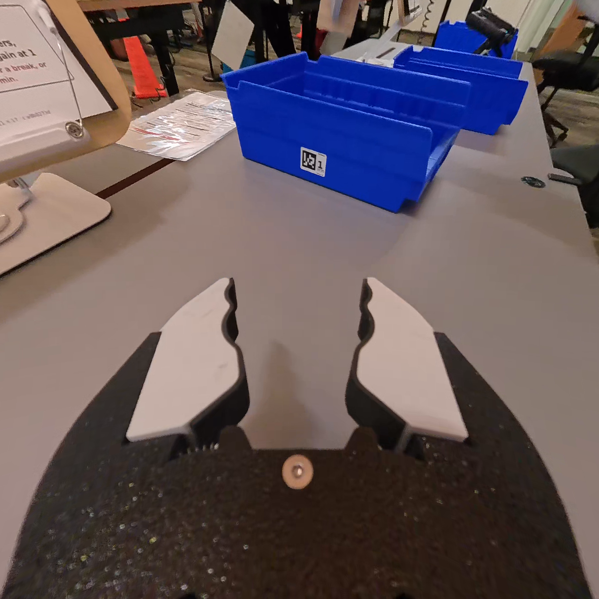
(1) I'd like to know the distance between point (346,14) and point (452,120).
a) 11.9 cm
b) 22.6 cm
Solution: b)
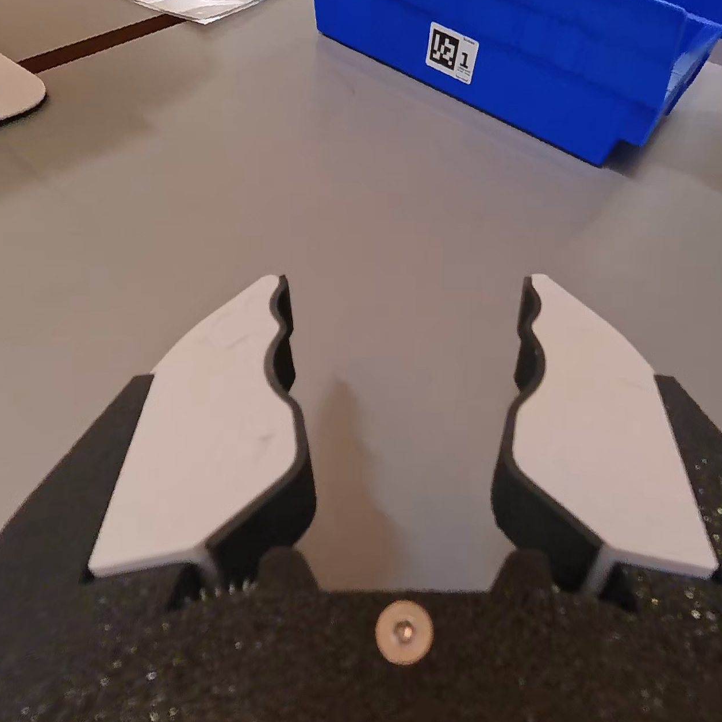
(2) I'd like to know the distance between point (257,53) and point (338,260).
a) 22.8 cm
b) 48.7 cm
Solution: a)
